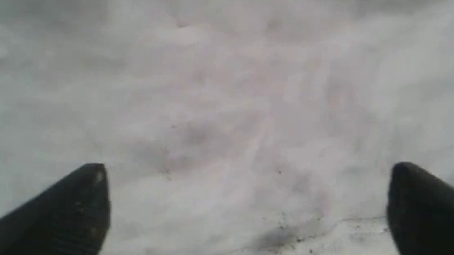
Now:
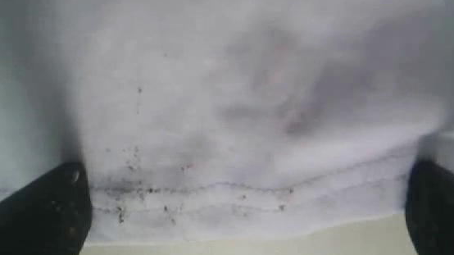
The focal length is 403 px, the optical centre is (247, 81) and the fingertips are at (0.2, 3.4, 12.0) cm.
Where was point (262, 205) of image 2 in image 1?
[372, 230]
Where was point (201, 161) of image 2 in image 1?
[328, 209]
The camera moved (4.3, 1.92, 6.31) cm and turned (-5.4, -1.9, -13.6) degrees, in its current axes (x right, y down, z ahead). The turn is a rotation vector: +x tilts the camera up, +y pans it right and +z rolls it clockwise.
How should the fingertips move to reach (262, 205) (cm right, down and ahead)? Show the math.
Same point in image 1: (372, 230)
Lens distortion: small
Without the rotation = (372, 230) rotated by (5.4, 1.9, 13.6) degrees = (349, 215)
Parallax in x = 349 - 262 = 87 px
Pixels from centre = 349 - 247 = 102 px
Depth = (focal length · move right - pixels from centre · move ahead) / parallax = (403 · 4.3 - 102 · 6.31) / 87 = (1732.9 - 643.62) / 87 = 1089.28 / 87 = 12.5 cm
Right of the camera = (x - centre x) · depth / focal length = (262 - 247) · 12.5 / 403 = 0.5 cm
Down from the camera = (y - centre y) · depth / focal length = (205 - 81) · 12.5 / 403 = 3.8 cm
From the fingertips = (right, down, depth) - fingertips = (0.5, 3.8, 12.5) - (0.2, 3.4, 12.0) = (0.3, 0.4, 0.5) cm
Between the fingers? yes
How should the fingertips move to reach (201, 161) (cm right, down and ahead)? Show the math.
Same point in image 1: (328, 209)
Lens distortion: small
Without the rotation = (328, 209) rotated by (5.4, 1.9, 13.6) degrees = (312, 186)
Parallax in x = 312 - 201 = 111 px
Pixels from centre = 312 - 247 = 65 px
Depth = (focal length · move right - pixels from centre · move ahead) / parallax = (403 · 4.3 - 65 · 6.31) / 111 = (1732.9 - 410.15) / 111 = 1322.75 / 111 = 11.9 cm
Right of the camera = (x - centre x) · depth / focal length = (201 - 247) · 11.9 / 403 = -1.4 cm
Down from the camera = (y - centre y) · depth / focal length = (161 - 81) · 11.9 / 403 = 2.4 cm
From the fingertips = (right, down, depth) - fingertips = (-1.4, 2.4, 11.9) - (0.2, 3.4, 12.0) = (-1.6, -1.0, -0.1) cm
Between the fingers? yes
